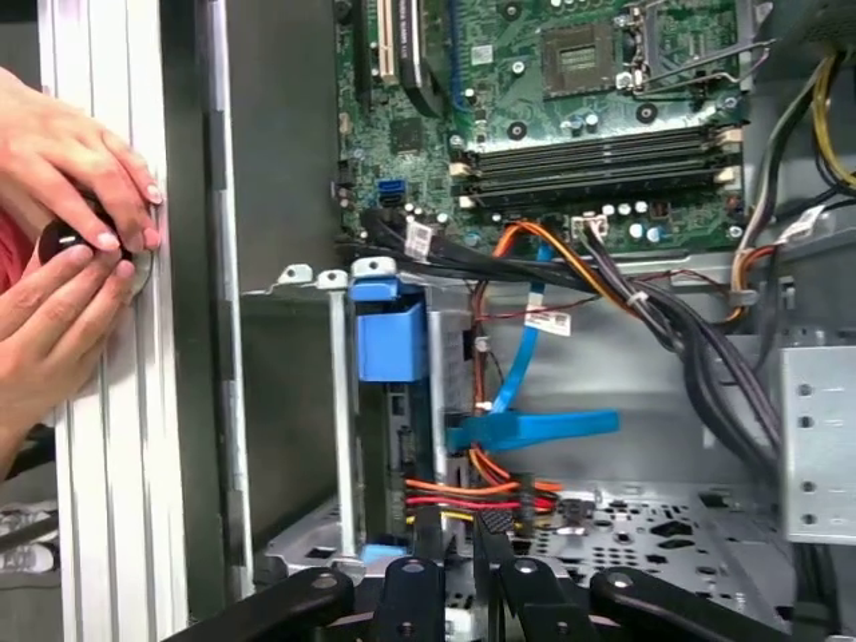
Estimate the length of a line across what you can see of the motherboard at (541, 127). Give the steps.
True size ≈ 24.1 cm
Opposite edges: (339, 127), (741, 127)
Size in pixels = 741 - 339 = 402 px
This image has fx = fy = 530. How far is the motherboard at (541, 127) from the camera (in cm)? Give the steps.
Depth = focal length · true size / size in pixels = 530 · 24.1 / 402 = 31.8 cm
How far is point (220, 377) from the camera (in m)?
0.21
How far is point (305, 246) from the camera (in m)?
0.30
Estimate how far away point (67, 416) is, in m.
0.46
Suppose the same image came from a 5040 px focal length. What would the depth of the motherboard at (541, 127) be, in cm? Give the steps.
Depth = focal length · true size / size in pixels = 5040 · 24.1 / 402 = 302.1 cm
